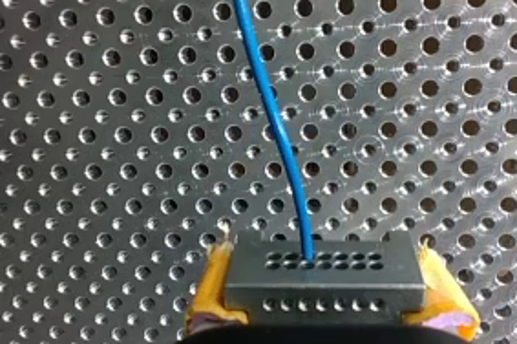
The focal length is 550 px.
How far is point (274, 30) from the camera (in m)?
0.269
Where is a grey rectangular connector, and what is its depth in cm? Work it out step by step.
Position in the image: (358, 286)
Opposite edges: (227, 278), (421, 278)
Apparent size = 421 - 227 = 194 px
Physical size ≈ 4.0 cm
Depth = focal length * physical size / apparent size = 550 * 4.0 / 194 = 11.3 cm
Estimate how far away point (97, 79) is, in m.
0.289
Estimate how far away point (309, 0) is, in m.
0.263
